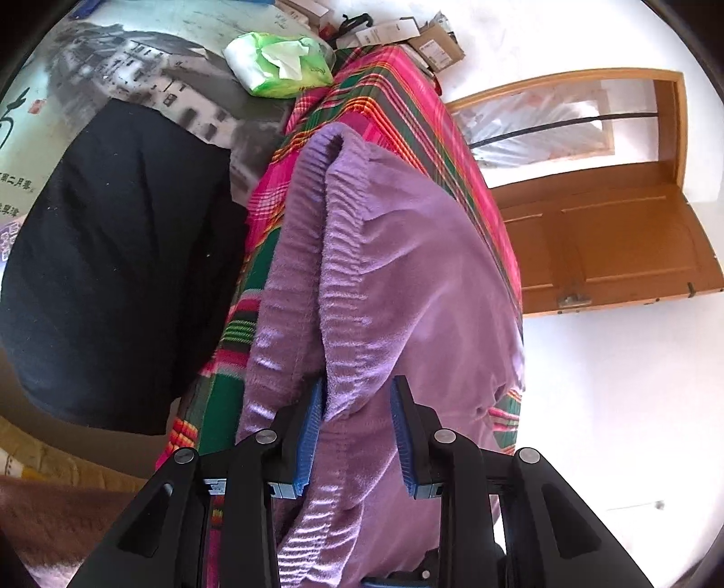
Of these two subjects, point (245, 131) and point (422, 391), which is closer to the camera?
point (422, 391)

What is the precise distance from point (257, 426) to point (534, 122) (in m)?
1.898

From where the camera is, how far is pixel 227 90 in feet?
0.684

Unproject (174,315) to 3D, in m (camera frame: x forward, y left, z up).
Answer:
(0.159, 0.126, -0.003)

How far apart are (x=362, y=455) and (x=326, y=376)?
4.9 centimetres

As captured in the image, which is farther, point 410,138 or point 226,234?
point 410,138

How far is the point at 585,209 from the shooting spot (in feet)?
3.811

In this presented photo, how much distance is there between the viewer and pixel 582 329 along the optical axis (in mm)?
1175

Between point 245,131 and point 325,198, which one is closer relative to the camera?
point 325,198

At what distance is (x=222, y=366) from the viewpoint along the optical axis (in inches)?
4.11

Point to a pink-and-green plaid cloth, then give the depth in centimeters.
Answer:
(398, 91), 24.7 centimeters

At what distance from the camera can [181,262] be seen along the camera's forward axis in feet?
0.535

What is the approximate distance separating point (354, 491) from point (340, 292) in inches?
3.89

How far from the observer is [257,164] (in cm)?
24.3

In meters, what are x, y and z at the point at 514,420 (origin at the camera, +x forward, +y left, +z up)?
(0.551, -0.359, -0.257)

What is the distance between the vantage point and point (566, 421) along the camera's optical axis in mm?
1061

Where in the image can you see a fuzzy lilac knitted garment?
(407, 281)

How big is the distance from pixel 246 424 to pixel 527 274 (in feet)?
4.939

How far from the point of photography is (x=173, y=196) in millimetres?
153
